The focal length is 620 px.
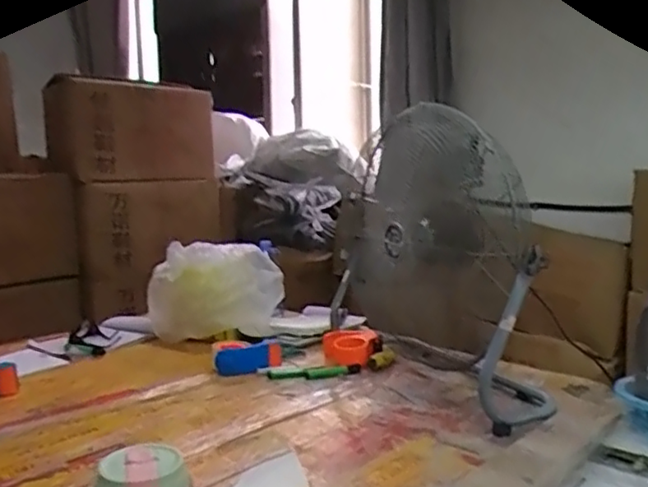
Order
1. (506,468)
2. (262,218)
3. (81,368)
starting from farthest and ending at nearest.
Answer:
(262,218)
(81,368)
(506,468)

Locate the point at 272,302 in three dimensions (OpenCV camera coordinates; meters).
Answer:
(-0.139, 0.159, 1.693)

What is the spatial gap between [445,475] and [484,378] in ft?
0.66

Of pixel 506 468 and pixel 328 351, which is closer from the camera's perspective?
pixel 506 468

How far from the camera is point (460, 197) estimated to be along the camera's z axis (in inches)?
49.65

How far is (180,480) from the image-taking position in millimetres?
567

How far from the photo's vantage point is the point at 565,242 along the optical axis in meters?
2.08

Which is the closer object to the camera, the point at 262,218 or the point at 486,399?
the point at 486,399

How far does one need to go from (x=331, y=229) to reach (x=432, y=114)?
170.6cm

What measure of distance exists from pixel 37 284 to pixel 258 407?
4.812ft

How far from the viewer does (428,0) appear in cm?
272.0

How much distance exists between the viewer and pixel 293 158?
2859 mm

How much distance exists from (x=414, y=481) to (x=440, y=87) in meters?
2.14

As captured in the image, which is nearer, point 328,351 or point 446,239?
point 446,239

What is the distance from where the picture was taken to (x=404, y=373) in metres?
1.41

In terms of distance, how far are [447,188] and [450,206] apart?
1.56 inches

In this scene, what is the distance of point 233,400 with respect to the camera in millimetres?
1227

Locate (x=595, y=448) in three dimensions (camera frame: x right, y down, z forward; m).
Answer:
(0.446, 0.336, 1.024)

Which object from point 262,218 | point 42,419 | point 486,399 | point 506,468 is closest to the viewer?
point 506,468

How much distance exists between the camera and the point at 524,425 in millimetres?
1059

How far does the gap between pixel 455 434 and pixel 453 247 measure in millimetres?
407

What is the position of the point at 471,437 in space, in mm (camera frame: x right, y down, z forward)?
(246, 323, 1041)

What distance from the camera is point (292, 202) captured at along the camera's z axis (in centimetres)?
284.1
